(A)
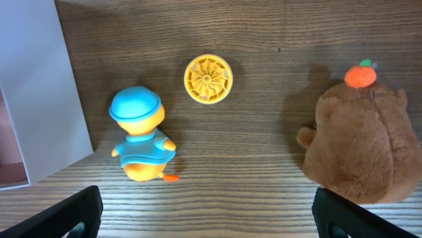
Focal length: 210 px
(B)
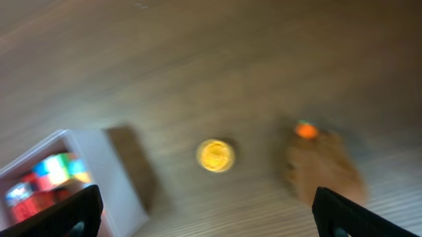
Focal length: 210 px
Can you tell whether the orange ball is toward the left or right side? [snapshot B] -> right
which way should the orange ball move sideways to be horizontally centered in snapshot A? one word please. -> left
